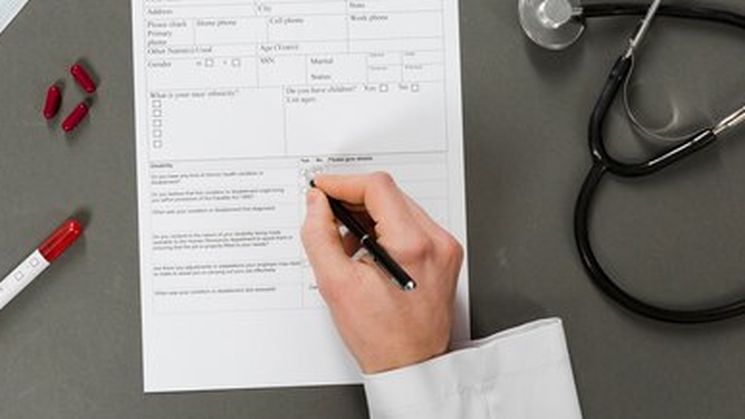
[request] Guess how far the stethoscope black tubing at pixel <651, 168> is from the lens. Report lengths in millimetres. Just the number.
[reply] 727
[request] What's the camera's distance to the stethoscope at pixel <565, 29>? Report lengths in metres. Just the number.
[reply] 0.739
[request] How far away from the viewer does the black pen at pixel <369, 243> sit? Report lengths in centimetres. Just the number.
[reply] 67.5
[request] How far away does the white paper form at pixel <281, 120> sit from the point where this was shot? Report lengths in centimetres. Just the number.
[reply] 75.2
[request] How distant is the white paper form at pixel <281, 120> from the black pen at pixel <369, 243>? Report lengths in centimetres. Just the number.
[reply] 11.8
